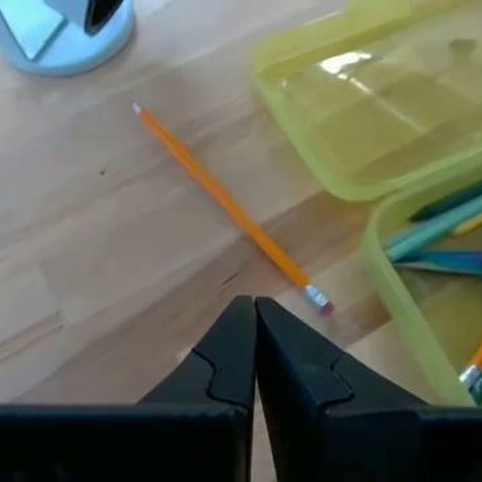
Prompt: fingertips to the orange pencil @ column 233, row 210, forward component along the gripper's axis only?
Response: Something like 6.4 inches.

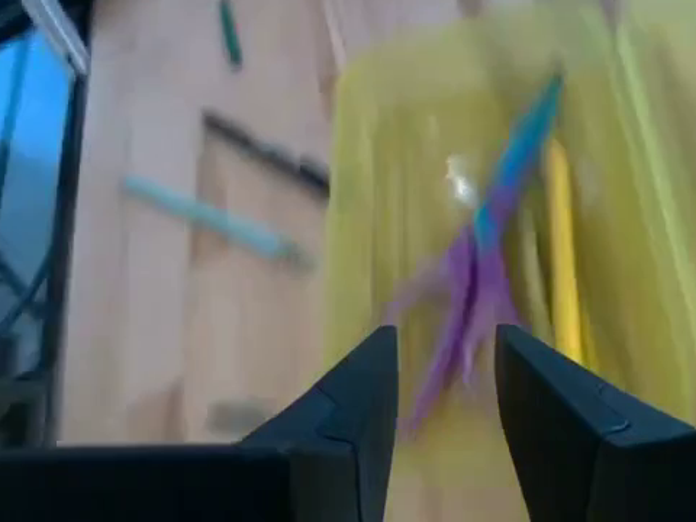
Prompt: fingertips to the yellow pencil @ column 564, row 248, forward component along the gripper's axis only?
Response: Something like 4.2 inches.

